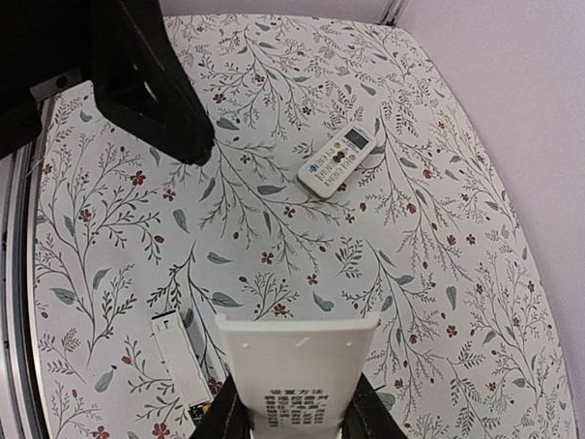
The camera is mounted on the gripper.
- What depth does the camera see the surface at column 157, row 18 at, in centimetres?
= 7.9
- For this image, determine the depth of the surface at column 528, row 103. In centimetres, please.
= 42.6
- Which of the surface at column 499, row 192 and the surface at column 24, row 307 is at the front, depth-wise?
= surface at column 24, row 307
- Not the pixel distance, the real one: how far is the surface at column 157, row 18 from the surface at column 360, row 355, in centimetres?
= 10.3
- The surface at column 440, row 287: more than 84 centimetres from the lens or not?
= No
